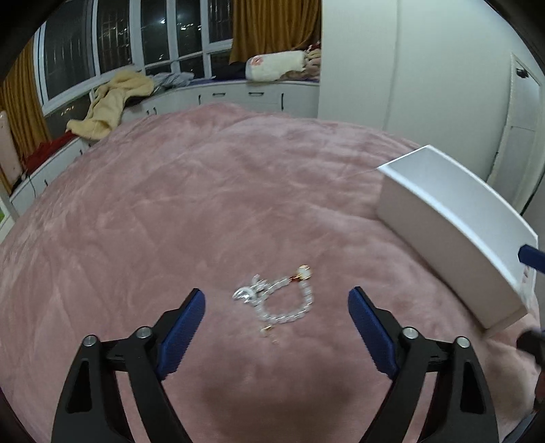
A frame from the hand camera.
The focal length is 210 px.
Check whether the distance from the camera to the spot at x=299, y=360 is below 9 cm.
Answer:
No.
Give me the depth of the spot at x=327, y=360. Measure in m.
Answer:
0.178 m.
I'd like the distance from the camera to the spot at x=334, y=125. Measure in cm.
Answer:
56.7 cm.
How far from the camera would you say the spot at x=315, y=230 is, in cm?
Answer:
29.2 cm.
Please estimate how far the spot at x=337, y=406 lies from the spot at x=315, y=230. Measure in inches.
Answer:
8.9 in.
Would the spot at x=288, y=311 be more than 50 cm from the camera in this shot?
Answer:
No.
